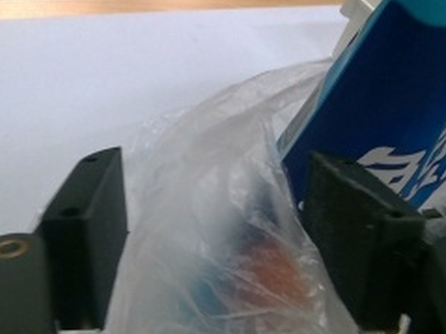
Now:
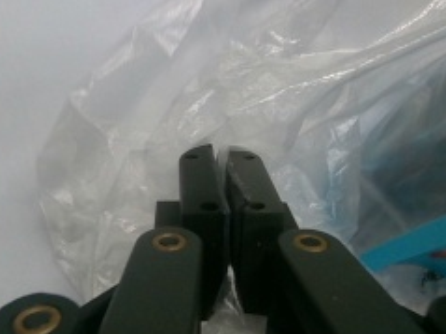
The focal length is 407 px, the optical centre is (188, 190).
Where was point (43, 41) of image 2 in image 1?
[25, 188]
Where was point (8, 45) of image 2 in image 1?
[4, 191]
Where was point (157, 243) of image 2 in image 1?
on the gripper
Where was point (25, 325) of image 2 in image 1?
on the gripper
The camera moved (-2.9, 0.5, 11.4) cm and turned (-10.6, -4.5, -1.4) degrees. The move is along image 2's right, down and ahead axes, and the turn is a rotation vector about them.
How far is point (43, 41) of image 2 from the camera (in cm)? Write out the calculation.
Match in image 1: (25, 188)
Lens distortion: small
Corrected for the turn = (25, 188) rotated by (10.6, 4.5, 1.4) degrees = (59, 109)
Disparity in y = 109 - 41 = 68 px
Pixels from centre = 109 - 190 = -81 px
Depth = (focal length * move down - pixels from centre * move ahead) / disparity = (407 * 0.5 - (-81) * 11.4) / 68 = (203.5 - (-923.4)) / 68 = 1126.9 / 68 = 16.6 cm
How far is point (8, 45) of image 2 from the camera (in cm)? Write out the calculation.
Match in image 1: (4, 191)
Lens distortion: small
Corrected for the turn = (4, 191) rotated by (10.6, 4.5, 1.4) degrees = (39, 112)
Disparity in y = 112 - 45 = 67 px
Pixels from centre = 112 - 190 = -78 px
Depth = (focal length * move down - pixels from centre * move ahead) / disparity = (407 * 0.5 - (-78) * 11.4) / 67 = (203.5 - (-889.2)) / 67 = 1092.7 / 67 = 16.3 cm
